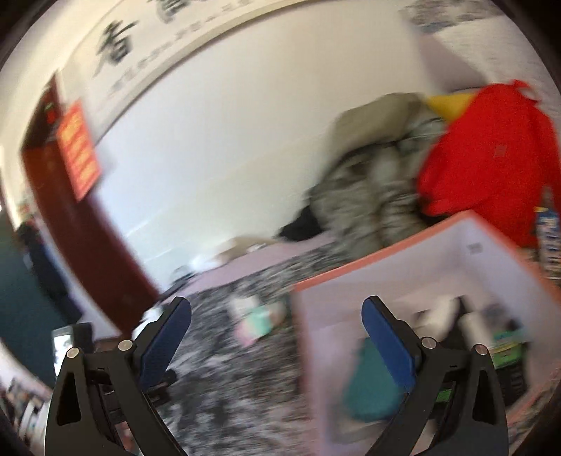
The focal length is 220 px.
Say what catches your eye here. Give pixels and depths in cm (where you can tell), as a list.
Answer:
- red backpack [491,158]
- white bottle [438,312]: 27.3 cm
- teal pouch [372,389]: 18.6 cm
- grey-green jacket [372,182]: 47.5 cm
- packet [256,323]: 43.9 cm
- pink box [386,253]: 31.3 cm

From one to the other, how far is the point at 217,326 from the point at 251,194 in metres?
0.496

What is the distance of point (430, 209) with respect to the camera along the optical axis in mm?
420

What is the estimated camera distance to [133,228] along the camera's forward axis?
90.1cm

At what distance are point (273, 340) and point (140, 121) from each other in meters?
0.936

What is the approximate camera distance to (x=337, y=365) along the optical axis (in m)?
0.296

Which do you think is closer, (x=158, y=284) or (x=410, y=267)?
(x=410, y=267)

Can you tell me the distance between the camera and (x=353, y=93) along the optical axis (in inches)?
23.90

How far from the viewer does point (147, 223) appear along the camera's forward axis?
88.6cm

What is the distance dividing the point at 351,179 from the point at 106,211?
1.136 m

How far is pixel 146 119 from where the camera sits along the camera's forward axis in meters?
0.672

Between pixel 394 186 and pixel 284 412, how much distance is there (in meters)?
0.520

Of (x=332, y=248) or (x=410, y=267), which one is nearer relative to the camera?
(x=410, y=267)

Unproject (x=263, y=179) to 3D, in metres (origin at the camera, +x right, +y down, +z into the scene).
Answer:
(-0.048, -0.217, 0.780)

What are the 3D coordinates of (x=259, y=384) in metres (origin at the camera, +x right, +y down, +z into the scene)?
(-0.030, 0.267, 0.325)

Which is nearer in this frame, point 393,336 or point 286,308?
point 393,336

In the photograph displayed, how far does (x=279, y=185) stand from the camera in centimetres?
78.9

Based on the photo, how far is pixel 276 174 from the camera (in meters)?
0.769
